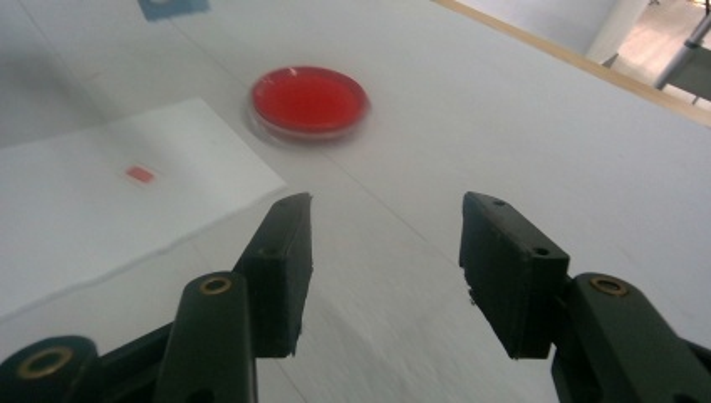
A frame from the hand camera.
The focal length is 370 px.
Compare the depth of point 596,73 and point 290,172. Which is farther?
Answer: point 596,73
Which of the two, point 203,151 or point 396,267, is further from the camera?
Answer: point 203,151
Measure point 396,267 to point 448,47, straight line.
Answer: approx. 26.6 centimeters
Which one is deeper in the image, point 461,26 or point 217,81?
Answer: point 461,26
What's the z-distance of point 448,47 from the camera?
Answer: approx. 35.5 centimeters
